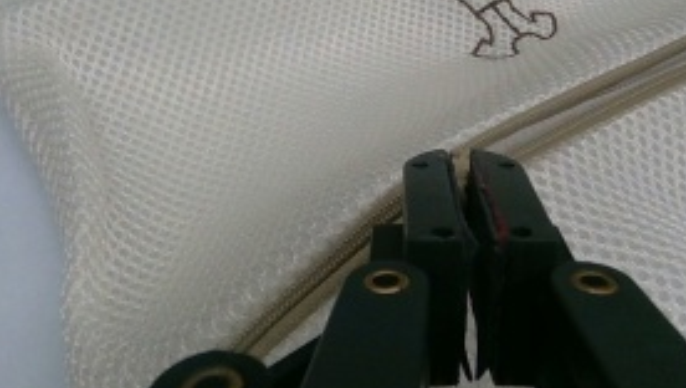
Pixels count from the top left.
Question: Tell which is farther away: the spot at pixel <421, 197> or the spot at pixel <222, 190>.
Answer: The spot at pixel <222, 190>

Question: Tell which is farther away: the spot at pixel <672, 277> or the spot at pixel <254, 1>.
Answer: The spot at pixel <254, 1>

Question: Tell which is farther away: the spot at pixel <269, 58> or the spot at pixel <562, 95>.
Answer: The spot at pixel <269, 58>

